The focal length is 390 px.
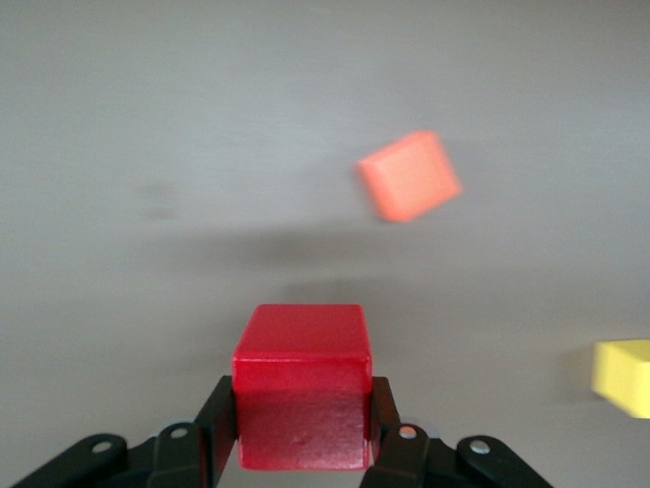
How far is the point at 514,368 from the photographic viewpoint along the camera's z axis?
36.0cm

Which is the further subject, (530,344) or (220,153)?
(530,344)

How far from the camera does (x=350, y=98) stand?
1.017 ft

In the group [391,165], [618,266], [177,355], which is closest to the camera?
[391,165]

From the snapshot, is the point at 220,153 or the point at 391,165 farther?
the point at 220,153

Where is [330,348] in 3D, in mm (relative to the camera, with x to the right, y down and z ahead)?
(1, 37, 145)

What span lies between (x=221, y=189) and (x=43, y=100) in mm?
145

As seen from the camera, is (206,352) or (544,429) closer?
(206,352)

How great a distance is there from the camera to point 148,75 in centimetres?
29.5

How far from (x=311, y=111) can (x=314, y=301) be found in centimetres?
15.5

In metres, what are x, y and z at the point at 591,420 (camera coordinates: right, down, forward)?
(0.254, 0.166, 0.376)

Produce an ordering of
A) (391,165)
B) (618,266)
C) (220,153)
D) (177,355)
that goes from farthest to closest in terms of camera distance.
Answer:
(618,266)
(177,355)
(220,153)
(391,165)

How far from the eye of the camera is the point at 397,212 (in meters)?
0.285

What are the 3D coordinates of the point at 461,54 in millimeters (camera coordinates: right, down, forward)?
(106, -155, 312)

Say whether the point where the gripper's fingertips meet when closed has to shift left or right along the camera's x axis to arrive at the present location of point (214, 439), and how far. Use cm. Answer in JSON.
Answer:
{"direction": "left", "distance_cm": 2.5}

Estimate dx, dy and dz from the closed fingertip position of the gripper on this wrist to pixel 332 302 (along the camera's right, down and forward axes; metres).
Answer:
(0.014, -0.016, 0.171)

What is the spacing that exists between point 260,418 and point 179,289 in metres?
0.206

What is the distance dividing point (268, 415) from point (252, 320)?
4.2cm

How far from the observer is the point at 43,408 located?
329 millimetres

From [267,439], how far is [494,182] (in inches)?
10.91

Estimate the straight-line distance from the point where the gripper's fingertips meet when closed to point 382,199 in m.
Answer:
0.162

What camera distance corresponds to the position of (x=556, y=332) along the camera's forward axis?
358 mm

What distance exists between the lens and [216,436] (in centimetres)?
12.6

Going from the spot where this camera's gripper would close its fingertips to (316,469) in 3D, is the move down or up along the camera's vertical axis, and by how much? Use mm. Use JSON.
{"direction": "down", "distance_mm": 22}

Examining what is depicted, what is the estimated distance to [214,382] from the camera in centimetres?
33.8

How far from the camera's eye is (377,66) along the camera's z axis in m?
0.308

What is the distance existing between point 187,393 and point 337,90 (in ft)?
0.924
